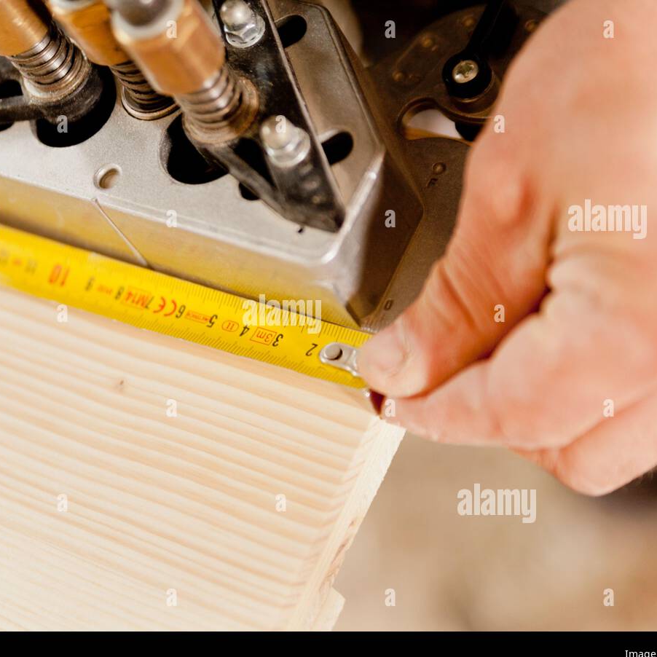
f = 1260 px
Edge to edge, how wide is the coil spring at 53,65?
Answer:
0.9 in
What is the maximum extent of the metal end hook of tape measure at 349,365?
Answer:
0.9 in
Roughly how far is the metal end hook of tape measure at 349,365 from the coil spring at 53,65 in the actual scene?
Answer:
4.8 in
